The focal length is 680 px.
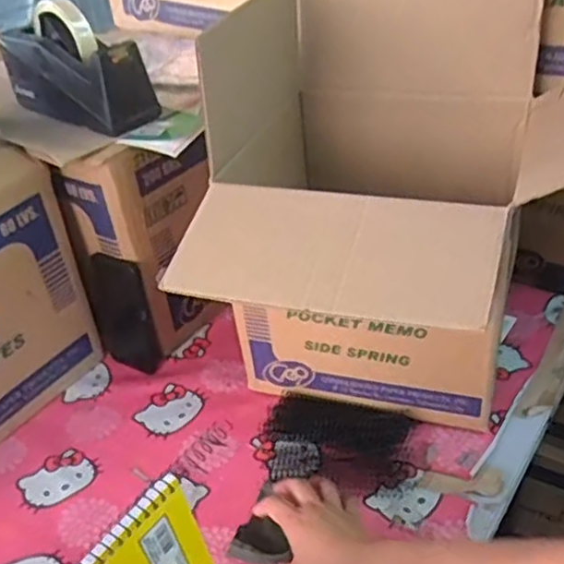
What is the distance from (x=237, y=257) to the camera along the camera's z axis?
0.65 meters

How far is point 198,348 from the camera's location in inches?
38.03

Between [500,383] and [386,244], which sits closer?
[386,244]

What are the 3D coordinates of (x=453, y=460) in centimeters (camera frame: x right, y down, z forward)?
(19.4, 20.1, 74.9)

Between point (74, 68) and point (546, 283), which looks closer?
point (74, 68)

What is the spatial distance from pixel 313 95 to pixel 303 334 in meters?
0.33

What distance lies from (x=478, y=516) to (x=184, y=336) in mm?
467

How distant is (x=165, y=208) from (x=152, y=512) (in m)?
0.57

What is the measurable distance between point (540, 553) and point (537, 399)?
383 mm

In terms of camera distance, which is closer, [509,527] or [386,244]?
[386,244]

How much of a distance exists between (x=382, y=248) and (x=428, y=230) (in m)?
0.04

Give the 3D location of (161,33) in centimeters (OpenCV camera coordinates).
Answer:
(-18.6, -38.4, 111.0)

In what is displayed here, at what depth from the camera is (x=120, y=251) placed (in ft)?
2.83

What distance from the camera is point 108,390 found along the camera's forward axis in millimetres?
900

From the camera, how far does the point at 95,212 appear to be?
84.2cm

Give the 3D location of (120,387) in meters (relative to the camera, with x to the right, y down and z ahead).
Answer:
(-0.212, 0.139, 0.904)

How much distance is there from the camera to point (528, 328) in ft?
3.04

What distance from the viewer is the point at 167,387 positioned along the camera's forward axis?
0.89 m

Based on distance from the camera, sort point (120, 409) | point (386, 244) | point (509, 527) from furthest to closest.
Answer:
1. point (509, 527)
2. point (120, 409)
3. point (386, 244)

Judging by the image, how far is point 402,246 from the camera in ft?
2.01

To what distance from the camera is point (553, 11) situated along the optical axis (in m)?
0.81

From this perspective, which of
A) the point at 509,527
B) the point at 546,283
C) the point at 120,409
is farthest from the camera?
the point at 509,527

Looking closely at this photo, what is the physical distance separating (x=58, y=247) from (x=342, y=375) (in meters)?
0.38
